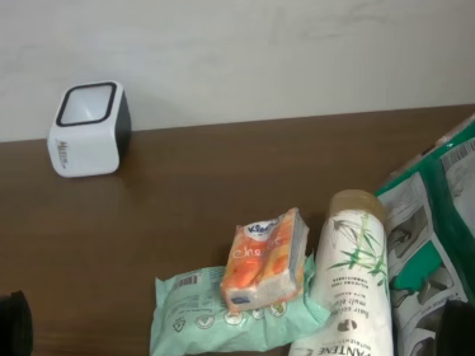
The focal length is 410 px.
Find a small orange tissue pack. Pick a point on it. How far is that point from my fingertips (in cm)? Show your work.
Where the fingertips would meet: at (222, 323), depth ≈ 9.5 cm
Small orange tissue pack: at (262, 281), depth ≈ 24.9 cm
Forward = object depth - fingertip depth = 24.9 - 9.5 = 15.4 cm
Right of the fingertips ≈ 2.3 cm
Down from the fingertips ≈ 3.2 cm
Total distance = √(forward² + right² + down²) = √(15.4² + 2.3² + 3.2²) = 15.9 cm
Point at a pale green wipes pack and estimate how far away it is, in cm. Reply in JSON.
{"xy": [194, 326], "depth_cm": 26.5}
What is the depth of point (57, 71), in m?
0.612
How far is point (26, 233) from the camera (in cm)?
44.0
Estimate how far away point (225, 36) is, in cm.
56.2
